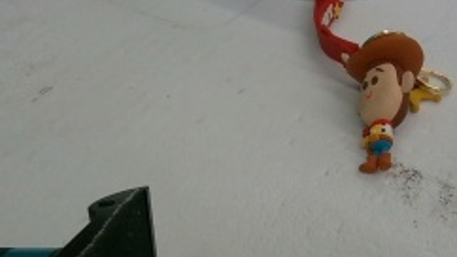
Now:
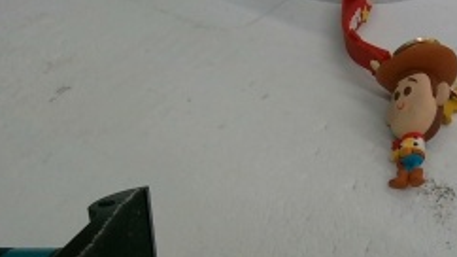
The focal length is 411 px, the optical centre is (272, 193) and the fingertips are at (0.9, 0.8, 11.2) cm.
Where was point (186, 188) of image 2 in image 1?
[165, 179]
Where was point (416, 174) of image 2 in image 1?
[384, 159]
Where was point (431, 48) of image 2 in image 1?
[397, 39]
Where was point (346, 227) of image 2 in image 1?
[319, 210]
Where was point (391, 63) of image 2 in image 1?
[360, 54]
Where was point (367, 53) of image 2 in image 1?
[338, 47]
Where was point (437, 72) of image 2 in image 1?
[402, 62]
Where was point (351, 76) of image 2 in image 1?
[324, 70]
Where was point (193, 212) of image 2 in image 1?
[173, 202]
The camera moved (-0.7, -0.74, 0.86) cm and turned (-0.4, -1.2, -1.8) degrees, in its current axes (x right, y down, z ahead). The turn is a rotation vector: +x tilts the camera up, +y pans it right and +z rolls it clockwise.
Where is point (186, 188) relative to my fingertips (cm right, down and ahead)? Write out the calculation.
Same point in image 1: (165, 179)
Lens distortion: small
Without the rotation = (165, 179) rotated by (0.4, 1.2, 1.8) degrees = (175, 173)
Disparity in y = 173 - 188 = -15 px
Pixels from centre = 173 - 193 = -20 px
Depth = (focal length × move down - pixels from centre × move ahead) / disparity = (411 × (-0.74) - (-20) × 0.86) / (-15) = (-304.14 - (-17.2)) / (-15) = -286.94 / (-15) = 19.1 cm
Right of the camera = (x - centre x) × depth / focal length = (186 - 272) × 19.1 / 411 = -4.0 cm
Down from the camera = (y - centre y) × depth / focal length = (188 - 193) × 19.1 / 411 = -0.2 cm
Offset = (right, down, depth) - fingertips = (-4.0, -0.2, 19.1) - (0.9, 0.8, 11.2) = (-4.9, -1.0, 7.9) cm
Between the fingers? no
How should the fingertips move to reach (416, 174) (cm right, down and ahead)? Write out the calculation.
Same point in image 1: (384, 159)
Lens distortion: small
Without the rotation = (384, 159) rotated by (0.4, 1.2, 1.8) degrees = (394, 160)
Disparity in x = 394 - 416 = -22 px
Pixels from centre = 394 - 272 = 122 px
Depth = (focal length × move right - pixels from centre × move ahead) / disparity = (411 × (-0.7) - 122 × 0.86) / (-22) = (-287.7 - 104.92) / (-22) = -392.62 / (-22) = 17.8 cm
Right of the camera = (x - centre x) × depth / focal length = (416 - 272) × 17.8 / 411 = 6.2 cm
Down from the camera = (y - centre y) × depth / focal length = (174 - 193) × 17.8 / 411 = -0.8 cm
Offset = (right, down, depth) - fingertips = (6.2, -0.8, 17.8) - (0.9, 0.8, 11.2) = (5.3, -1.6, 6.6) cm
Between the fingers? no
